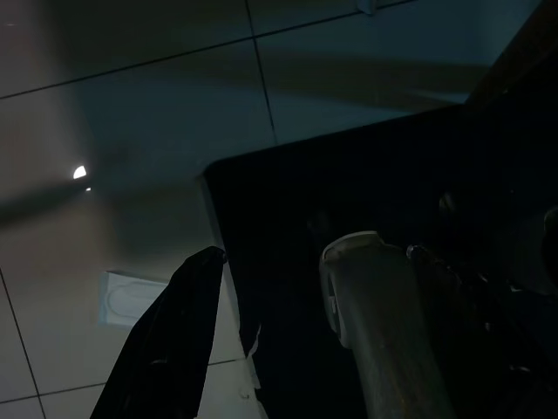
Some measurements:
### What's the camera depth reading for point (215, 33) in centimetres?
62.0 cm

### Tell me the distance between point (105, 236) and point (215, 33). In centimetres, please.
41.6 cm

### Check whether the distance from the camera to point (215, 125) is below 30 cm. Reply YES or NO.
NO

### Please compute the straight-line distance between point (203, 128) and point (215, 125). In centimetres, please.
2.3 cm

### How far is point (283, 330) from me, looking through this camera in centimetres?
66.3 cm

